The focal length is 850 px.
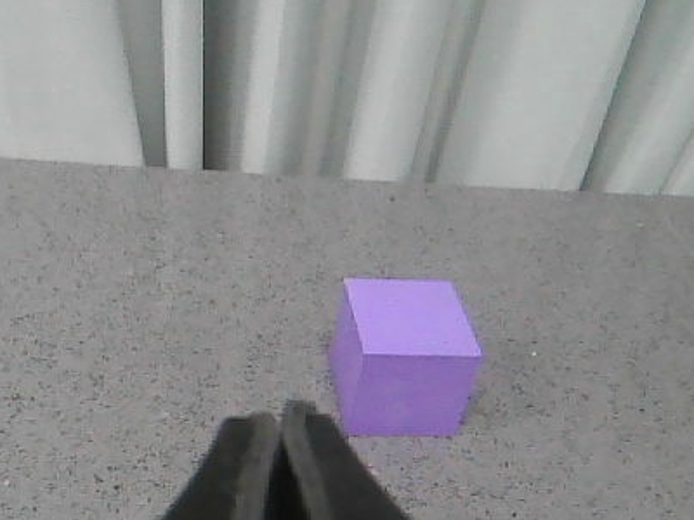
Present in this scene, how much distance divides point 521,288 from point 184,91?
0.277 meters

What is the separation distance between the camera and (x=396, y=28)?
0.616 m

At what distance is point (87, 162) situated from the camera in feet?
2.078

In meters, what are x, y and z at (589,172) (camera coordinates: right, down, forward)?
(0.198, -0.072, 0.726)

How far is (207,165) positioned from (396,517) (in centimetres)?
60.7

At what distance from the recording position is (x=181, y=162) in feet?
2.132

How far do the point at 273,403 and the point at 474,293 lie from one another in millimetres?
176

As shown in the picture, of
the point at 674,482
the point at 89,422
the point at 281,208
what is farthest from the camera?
the point at 281,208

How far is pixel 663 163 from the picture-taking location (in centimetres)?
71.2

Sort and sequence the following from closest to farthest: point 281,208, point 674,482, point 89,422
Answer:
point 89,422 < point 674,482 < point 281,208

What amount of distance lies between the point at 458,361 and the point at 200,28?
1.036 feet

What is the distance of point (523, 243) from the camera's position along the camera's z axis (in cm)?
63.2

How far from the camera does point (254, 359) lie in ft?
1.593

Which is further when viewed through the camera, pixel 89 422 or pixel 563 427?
pixel 563 427

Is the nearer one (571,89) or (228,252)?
(228,252)

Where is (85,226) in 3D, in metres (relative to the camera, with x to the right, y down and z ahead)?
(-0.177, -0.023, 0.565)

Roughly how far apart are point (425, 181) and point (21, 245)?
33.0 centimetres

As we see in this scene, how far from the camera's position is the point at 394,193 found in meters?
0.662

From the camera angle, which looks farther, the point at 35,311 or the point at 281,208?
the point at 281,208

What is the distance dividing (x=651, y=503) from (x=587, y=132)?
323 mm

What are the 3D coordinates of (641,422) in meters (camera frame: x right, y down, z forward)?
(0.164, 0.091, 0.496)

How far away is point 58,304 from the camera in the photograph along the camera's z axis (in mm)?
499

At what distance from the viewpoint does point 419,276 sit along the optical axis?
578 mm
